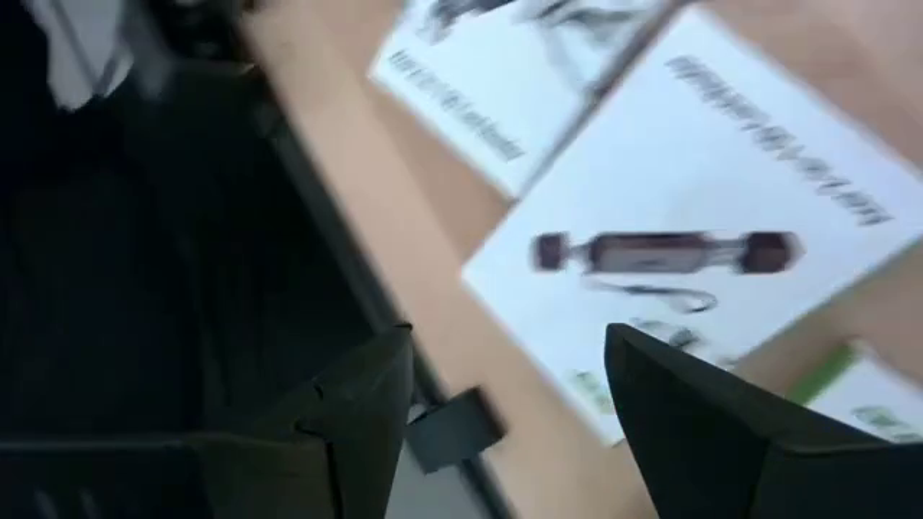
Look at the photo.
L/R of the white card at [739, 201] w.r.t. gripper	Right
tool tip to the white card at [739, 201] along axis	4 cm
